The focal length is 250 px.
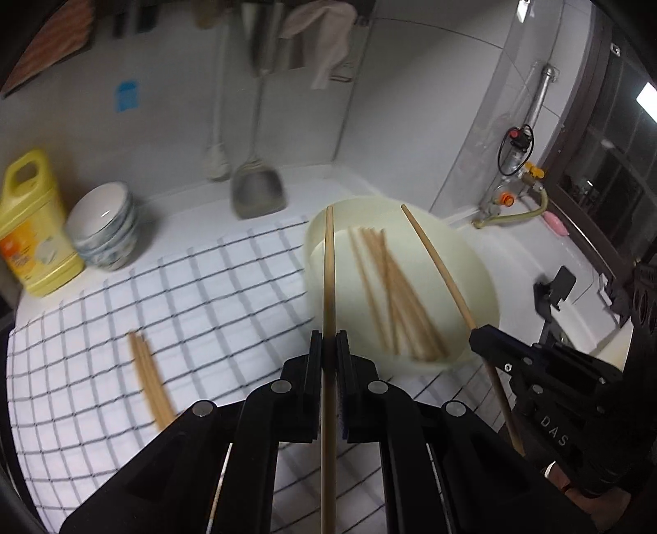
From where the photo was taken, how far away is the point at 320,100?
0.406 meters

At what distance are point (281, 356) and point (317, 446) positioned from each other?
11.0cm

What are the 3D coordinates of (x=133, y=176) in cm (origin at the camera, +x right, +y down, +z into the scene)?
(-31.4, -15.7, 29.2)

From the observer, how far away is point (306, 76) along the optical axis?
345mm

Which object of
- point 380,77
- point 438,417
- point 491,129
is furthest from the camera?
point 380,77

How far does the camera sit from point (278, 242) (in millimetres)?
375

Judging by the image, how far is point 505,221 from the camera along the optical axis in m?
0.520

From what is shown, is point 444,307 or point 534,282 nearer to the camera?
point 444,307

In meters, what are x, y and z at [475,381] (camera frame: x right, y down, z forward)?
(0.212, 0.154, 0.296)

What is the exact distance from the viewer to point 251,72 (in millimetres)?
288

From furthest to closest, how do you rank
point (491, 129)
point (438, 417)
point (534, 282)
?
point (534, 282)
point (491, 129)
point (438, 417)

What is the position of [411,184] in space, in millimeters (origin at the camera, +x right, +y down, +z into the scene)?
(151, -165, 421)

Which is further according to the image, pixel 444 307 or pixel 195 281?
pixel 444 307

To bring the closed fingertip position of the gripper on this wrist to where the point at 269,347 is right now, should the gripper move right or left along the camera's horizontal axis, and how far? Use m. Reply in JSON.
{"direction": "left", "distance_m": 0.068}

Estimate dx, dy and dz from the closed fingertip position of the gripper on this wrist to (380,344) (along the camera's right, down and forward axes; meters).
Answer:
(0.061, 0.048, 0.154)

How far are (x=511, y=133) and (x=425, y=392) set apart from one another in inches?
20.64

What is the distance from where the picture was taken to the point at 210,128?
1.069 ft

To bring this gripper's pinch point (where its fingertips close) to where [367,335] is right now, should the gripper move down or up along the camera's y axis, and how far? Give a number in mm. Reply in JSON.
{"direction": "down", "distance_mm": 38}

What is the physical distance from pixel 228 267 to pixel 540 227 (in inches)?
27.77

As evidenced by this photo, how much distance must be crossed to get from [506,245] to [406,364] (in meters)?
0.562

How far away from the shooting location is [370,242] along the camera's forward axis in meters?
0.398

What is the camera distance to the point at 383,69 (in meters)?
0.350

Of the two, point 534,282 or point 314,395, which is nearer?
point 314,395

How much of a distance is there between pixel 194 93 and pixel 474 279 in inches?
20.73

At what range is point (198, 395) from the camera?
0.219m

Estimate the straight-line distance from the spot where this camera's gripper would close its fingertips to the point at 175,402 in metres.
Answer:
0.205

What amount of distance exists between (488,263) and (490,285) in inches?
8.53
